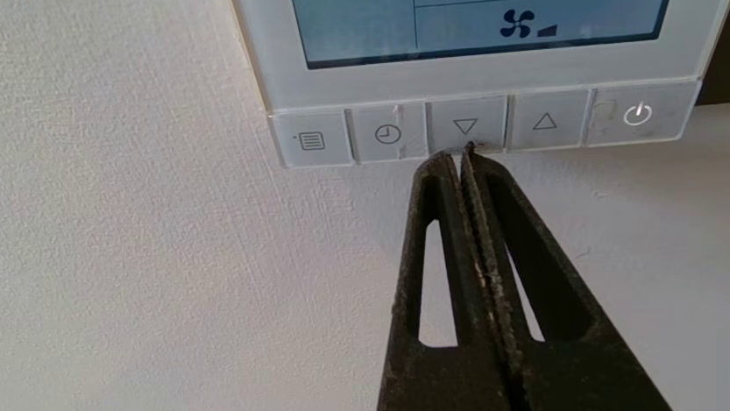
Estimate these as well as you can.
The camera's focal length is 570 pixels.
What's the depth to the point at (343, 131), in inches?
4.5 inches, roughly.
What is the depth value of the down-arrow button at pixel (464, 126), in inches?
Approximately 4.4 inches.
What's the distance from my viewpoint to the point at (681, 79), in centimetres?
Approximately 10.4 centimetres.
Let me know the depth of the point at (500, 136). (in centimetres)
It's roughly 11.4 centimetres from the lens.
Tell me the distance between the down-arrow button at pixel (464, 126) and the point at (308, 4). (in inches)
Around 1.5 inches.
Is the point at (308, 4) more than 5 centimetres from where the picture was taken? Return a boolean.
true
